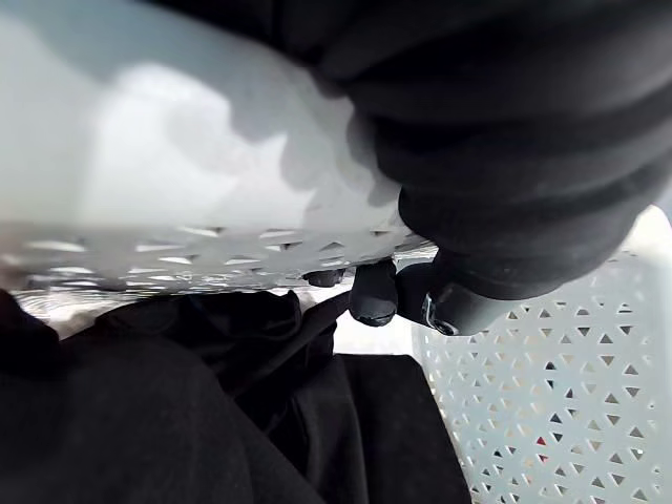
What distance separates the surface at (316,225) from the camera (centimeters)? Approx. 7.8 centimeters
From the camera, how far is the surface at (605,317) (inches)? Approx. 5.4 inches
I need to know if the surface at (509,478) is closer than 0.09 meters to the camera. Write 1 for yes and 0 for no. 0
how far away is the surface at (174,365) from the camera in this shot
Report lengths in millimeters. Approx. 86 millimeters
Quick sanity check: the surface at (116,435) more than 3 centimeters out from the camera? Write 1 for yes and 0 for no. 1
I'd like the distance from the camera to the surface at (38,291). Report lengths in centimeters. Approx. 10.0 centimeters
